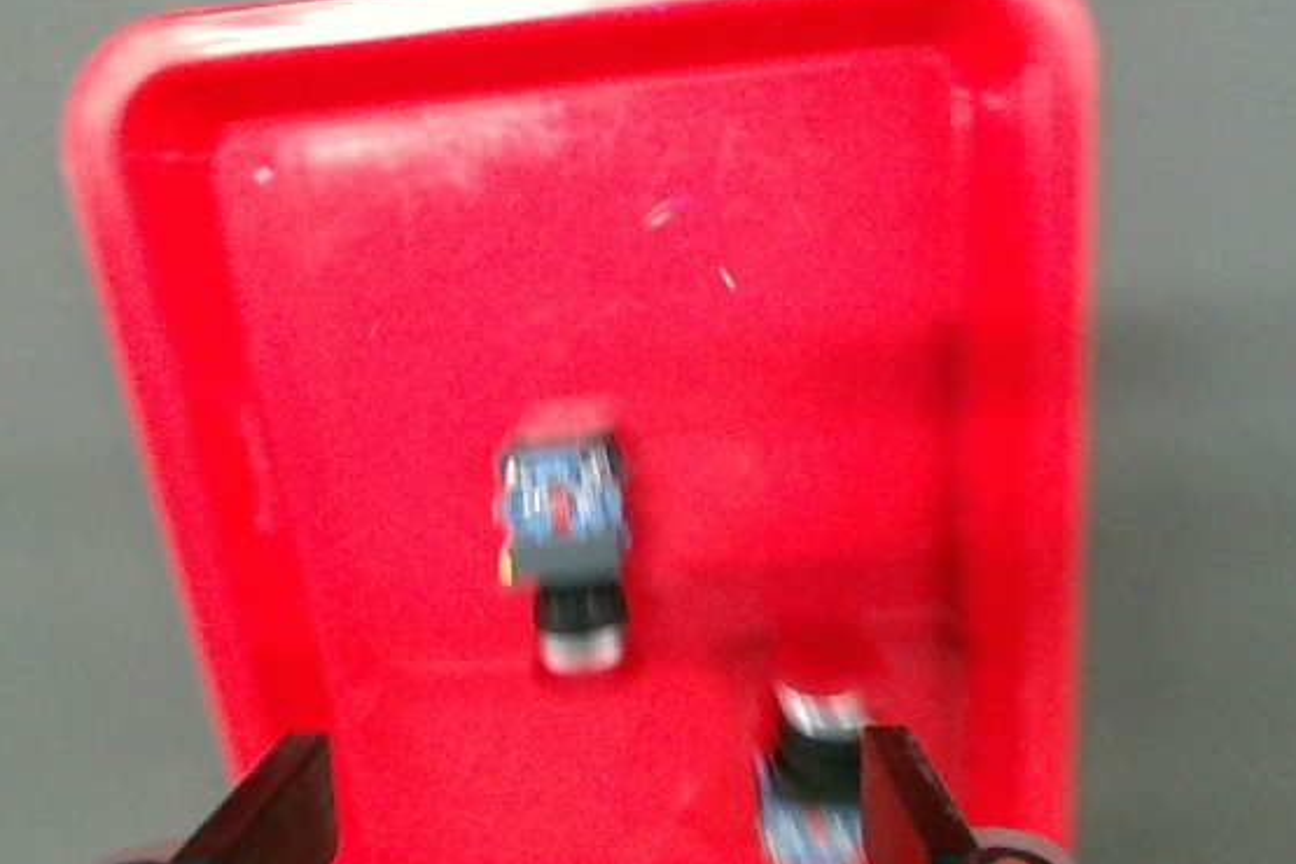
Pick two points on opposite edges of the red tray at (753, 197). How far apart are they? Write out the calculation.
True size: about 27.3 cm
Edges: (169, 541), (1083, 432)
Apparent size = sqrt((1083 - 169)^2 + (541 - 432)^2) = 920 px
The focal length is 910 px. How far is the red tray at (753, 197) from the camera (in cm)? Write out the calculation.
Depth = focal length * true size / apparent size = 910 * 27.3 / 920 = 27.0 cm
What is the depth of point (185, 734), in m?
0.33
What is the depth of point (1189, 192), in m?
0.26
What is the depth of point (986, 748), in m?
0.30
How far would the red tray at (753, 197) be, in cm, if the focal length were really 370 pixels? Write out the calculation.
Depth = focal length * true size / apparent size = 370 * 27.3 / 920 = 11.0 cm
